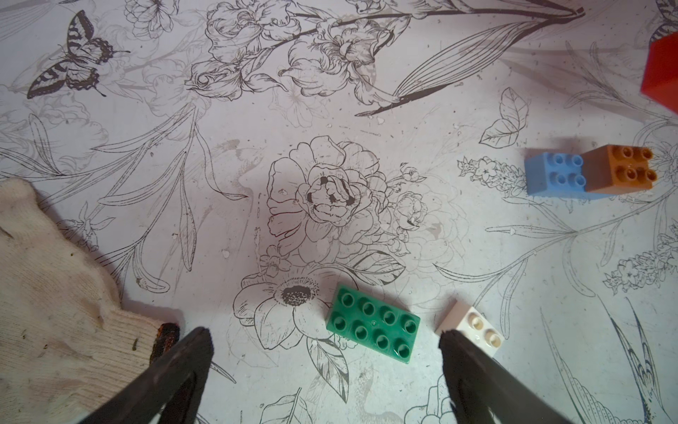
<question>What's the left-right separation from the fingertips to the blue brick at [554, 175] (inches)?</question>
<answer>right by 7.5 inches</answer>
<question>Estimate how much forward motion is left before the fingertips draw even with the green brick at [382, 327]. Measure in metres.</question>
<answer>0.056 metres</answer>
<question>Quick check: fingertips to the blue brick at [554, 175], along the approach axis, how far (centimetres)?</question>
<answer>12.7 centimetres</answer>
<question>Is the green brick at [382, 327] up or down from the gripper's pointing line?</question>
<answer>down</answer>
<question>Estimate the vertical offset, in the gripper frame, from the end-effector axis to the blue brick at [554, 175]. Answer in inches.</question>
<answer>up by 0.8 inches</answer>
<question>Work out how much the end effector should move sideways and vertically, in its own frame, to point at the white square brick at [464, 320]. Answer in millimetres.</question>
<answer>right by 102 millimetres and down by 61 millimetres</answer>
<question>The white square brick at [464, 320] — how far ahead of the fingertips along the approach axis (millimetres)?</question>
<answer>60 millimetres</answer>
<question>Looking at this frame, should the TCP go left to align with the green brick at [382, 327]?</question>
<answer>no</answer>
